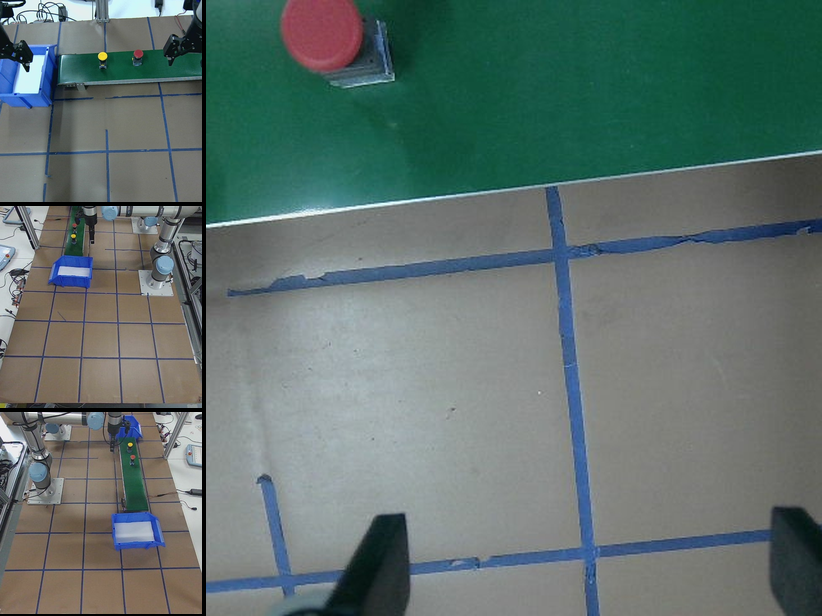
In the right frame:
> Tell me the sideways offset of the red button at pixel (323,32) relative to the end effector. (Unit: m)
Should be 0.121 m left.
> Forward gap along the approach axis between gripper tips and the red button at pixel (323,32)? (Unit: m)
I'd say 0.152 m.
